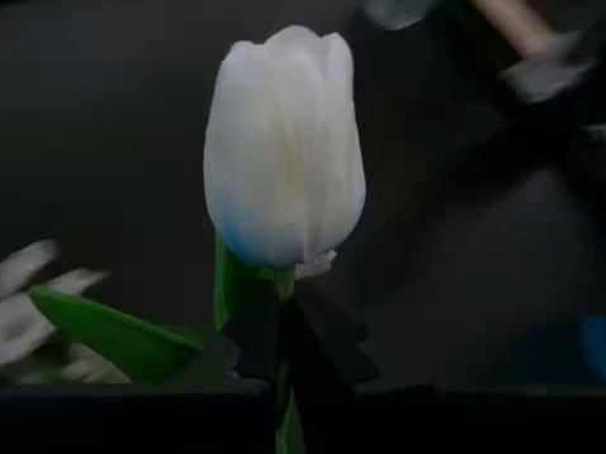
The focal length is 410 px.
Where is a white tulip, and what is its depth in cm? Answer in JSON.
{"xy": [284, 172], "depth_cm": 8.9}
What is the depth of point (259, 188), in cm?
9.0
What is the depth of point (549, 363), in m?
0.359
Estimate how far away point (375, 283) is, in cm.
33.9
